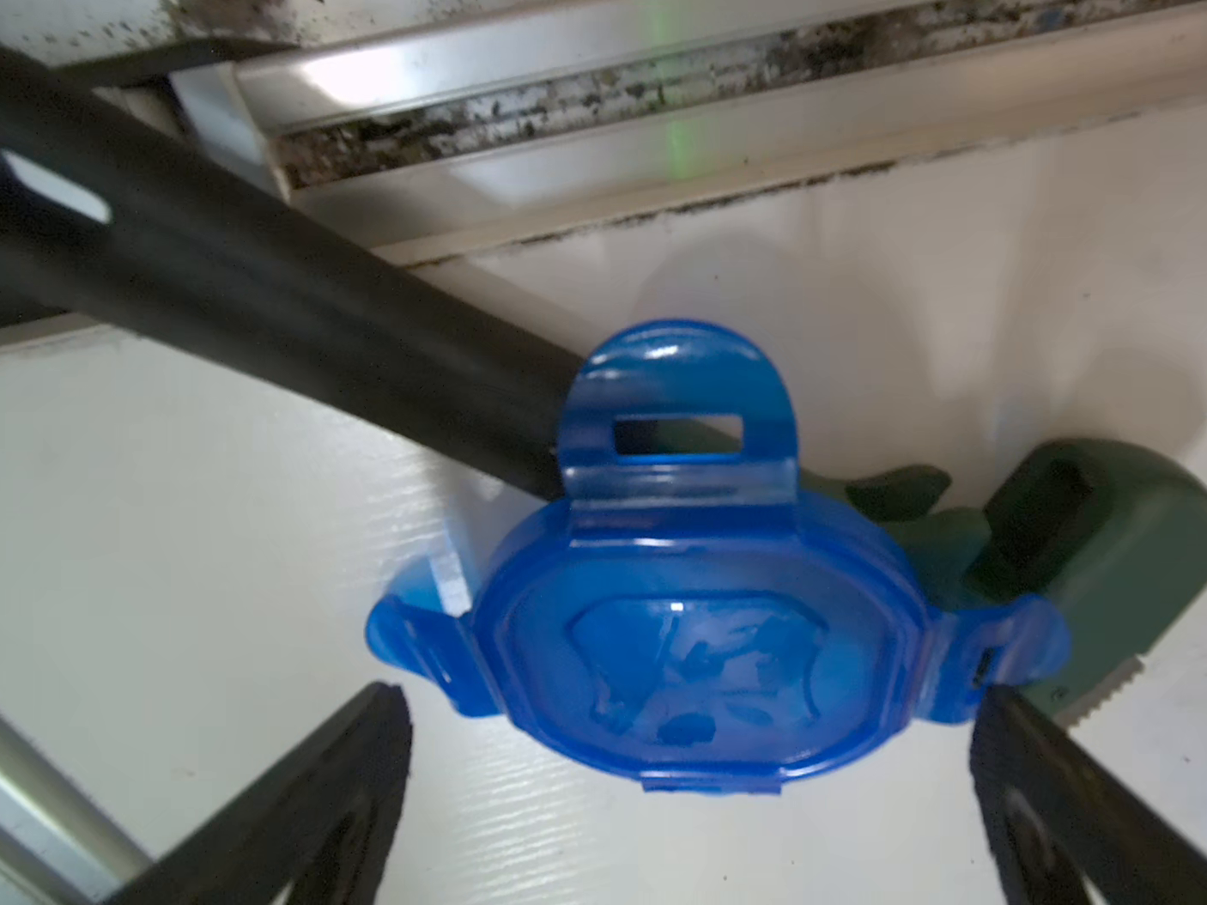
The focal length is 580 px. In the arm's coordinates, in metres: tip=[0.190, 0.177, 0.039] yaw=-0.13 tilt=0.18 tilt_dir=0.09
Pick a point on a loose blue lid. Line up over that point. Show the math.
Loose blue lid: at (698, 641)
Where the gripper would land: (683, 675)
Gap right in the image ≈ 0.003 m
Gap up in the image ≈ 0.008 m
Image right, in the arm's axes = (cos(yaw), sin(yaw)) = (cos(-0.13), sin(-0.13)) = (0.992, -0.130)
Image up, in the arm's axes = (-sin(yaw), cos(yaw)) = (0.130, 0.992)
Move = gap right × image right + gap up × image up = 0.003 × (0.992, -0.130) + 0.008 × (0.130, 0.992) = (0.004, 0.008) m
Target = tip + move = (0.190, 0.177) + (0.004, 0.008) = (0.194, 0.185) m
Distance to move = √(0.004² + 0.008²) = 0.009 m
Lined up to begin with (within 0.02 m)? 0.009 < 0.02, so yes
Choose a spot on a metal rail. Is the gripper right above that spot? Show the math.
Metal rail: at (672, 79)
Where the gripper would land: (683, 675)
Gap right in the image ≈ 0.005 m
Gap up in the image ≈ 0.090 m
Image right, in the arm's axes = (cos(yaw), sin(yaw)) = (cos(-0.13), sin(-0.13)) = (0.992, -0.130)
Image up, in the arm's axes = (-sin(yaw), cos(yaw)) = (0.130, 0.992)
Move = gap right × image right + gap up × image up = 0.005 × (0.992, -0.130) + 0.090 × (0.130, 0.992) = (0.017, 0.089) m
Target = tip + move = (0.190, 0.177) + (0.017, 0.089) = (0.207, 0.266) m
Distance to move = √(0.017² + 0.089²) = 0.091 m
Lined up (within 0.02 m)? 0.091 ≥ 0.02, so no
